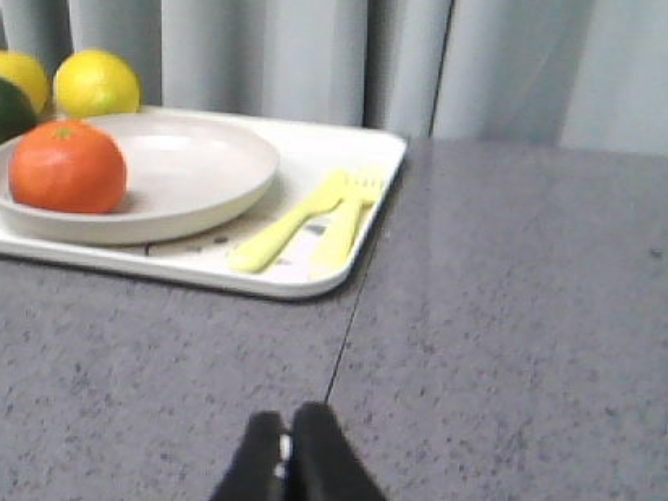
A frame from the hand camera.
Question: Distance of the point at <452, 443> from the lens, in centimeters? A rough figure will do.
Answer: The point at <452, 443> appears at a camera distance of 34 centimeters.

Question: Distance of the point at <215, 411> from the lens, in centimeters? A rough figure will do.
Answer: Measured from the camera, the point at <215, 411> is 35 centimeters away.

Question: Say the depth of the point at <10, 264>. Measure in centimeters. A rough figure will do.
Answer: The range from the camera to the point at <10, 264> is 47 centimeters.

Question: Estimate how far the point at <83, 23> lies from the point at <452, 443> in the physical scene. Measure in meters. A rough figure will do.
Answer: Measured in 3D, the distance from the point at <452, 443> to the point at <83, 23> is 0.56 meters.

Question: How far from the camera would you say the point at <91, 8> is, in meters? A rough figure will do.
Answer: The distance between the lens and the point at <91, 8> is 0.73 meters.

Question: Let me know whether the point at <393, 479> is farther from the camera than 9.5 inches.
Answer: Yes.

